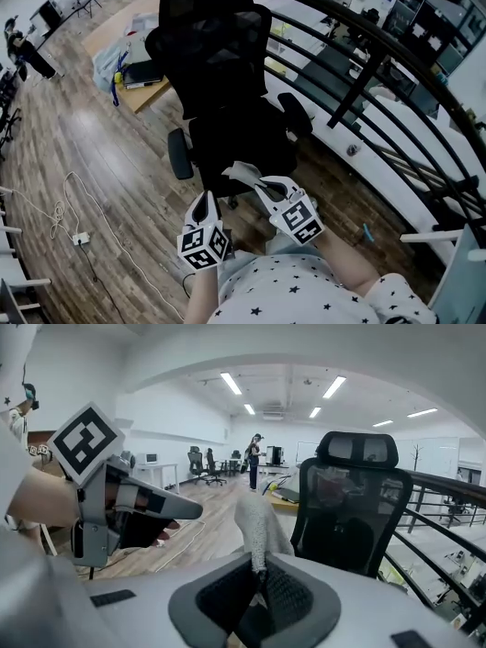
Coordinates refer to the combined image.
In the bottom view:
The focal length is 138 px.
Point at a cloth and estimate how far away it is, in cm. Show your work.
Pixel: (257, 522)
Edges: (242, 537), (278, 521)
Span in pixels = √((278 - 242)² + (537 - 521)²) = 39 px
Actual span ≈ 3.5 cm
Depth = focal length × actual span / span in pixels = 138 × 3.5 / 39 = 12.4 cm
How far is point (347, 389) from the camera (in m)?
2.94
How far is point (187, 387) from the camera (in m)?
3.15
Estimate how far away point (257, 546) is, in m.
0.10
